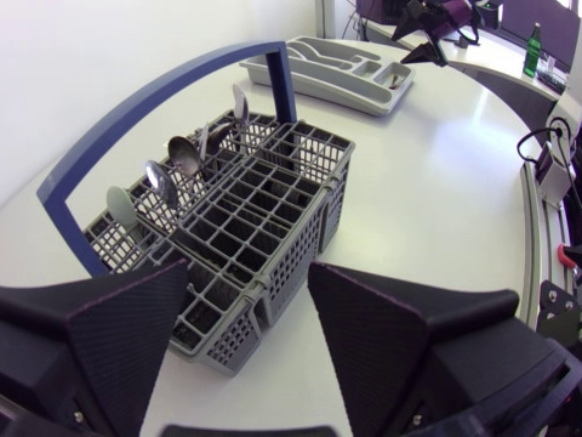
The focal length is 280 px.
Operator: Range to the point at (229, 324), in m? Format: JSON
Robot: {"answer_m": 0.156}
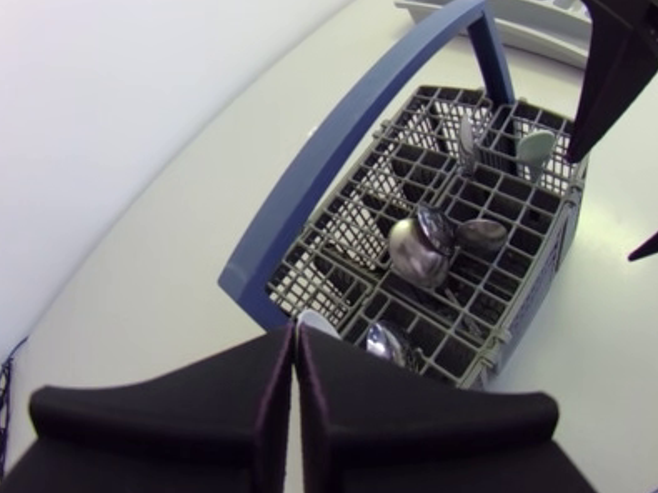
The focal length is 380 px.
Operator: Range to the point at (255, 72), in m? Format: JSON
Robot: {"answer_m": 0.694}
